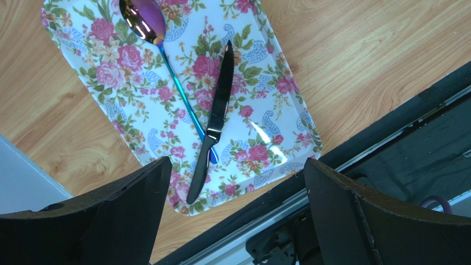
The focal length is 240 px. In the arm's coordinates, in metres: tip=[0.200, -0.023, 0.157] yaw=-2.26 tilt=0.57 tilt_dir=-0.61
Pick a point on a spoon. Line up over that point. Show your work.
Spoon: at (141, 11)
Spot straight below the gripper: (245, 113)
Error right in the picture ≈ -0.102 m
Error up in the picture ≈ 0.106 m
Picture right, in the arm's axes = (cos(yaw), sin(yaw)) = (cos(-2.26), sin(-2.26)) = (-0.636, -0.772)
Picture up, in the arm's axes = (-sin(yaw), cos(yaw)) = (0.772, -0.636)
Move = error right * picture right + error up * picture up = -0.102 * (-0.636, -0.772) + 0.106 * (0.772, -0.636) = (0.147, 0.011) m
Target = tip + move = (0.200, -0.023) + (0.147, 0.011) = (0.347, -0.012) m
Distance to move = sqrt(0.147^2 + 0.011^2) = 0.147 m
Lined up to begin with (within 0.02 m)? 0.147 >= 0.02, so no
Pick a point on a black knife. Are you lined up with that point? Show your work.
Black knife: at (226, 76)
Spot straight below the gripper: (245, 113)
Error right in the picture ≈ -0.021 m
Error up in the picture ≈ 0.045 m
Picture right, in the arm's axes = (cos(yaw), sin(yaw)) = (cos(-2.26), sin(-2.26)) = (-0.636, -0.772)
Picture up, in the arm's axes = (-sin(yaw), cos(yaw)) = (0.772, -0.636)
Move = error right * picture right + error up * picture up = -0.021 * (-0.636, -0.772) + 0.045 * (0.772, -0.636) = (0.048, -0.012) m
Target = tip + move = (0.200, -0.023) + (0.048, -0.012) = (0.248, -0.035) m
Distance to move = sqrt(0.048^2 + (-0.012)^2) = 0.049 m
Lined up (within 0.02 m)? 0.049 >= 0.02, so no
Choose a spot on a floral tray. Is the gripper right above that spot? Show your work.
Floral tray: at (270, 140)
Spot straight below the gripper: (245, 113)
Error right in the picture ≈ 0.033 m
Error up in the picture ≈ -0.035 m
Picture right, in the arm's axes = (cos(yaw), sin(yaw)) = (cos(-2.26), sin(-2.26)) = (-0.636, -0.772)
Picture up, in the arm's axes = (-sin(yaw), cos(yaw)) = (0.772, -0.636)
Move = error right * picture right + error up * picture up = 0.033 * (-0.636, -0.772) + (-0.035) * (0.772, -0.636) = (-0.048, -0.003) m
Target = tip + move = (0.200, -0.023) + (-0.048, -0.003) = (0.152, -0.026) m
Distance to move = sqrt((-0.048)^2 + (-0.003)^2) = 0.048 m
Lined up (within 0.02 m)? 0.048 >= 0.02, so no
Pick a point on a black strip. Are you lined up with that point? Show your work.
Black strip: at (455, 82)
Spot straight below the gripper: (245, 113)
Error right in the picture ≈ 0.245 m
Error up in the picture ≈ 0.040 m
Picture right, in the arm's axes = (cos(yaw), sin(yaw)) = (cos(-2.26), sin(-2.26)) = (-0.636, -0.772)
Picture up, in the arm's axes = (-sin(yaw), cos(yaw)) = (0.772, -0.636)
Move = error right * picture right + error up * picture up = 0.245 * (-0.636, -0.772) + 0.040 * (0.772, -0.636) = (-0.125, -0.215) m
Target = tip + move = (0.200, -0.023) + (-0.125, -0.215) = (0.075, -0.238) m
Distance to move = sqrt((-0.125)^2 + (-0.215)^2) = 0.249 m
Lined up (within 0.02 m)? 0.249 >= 0.02, so no
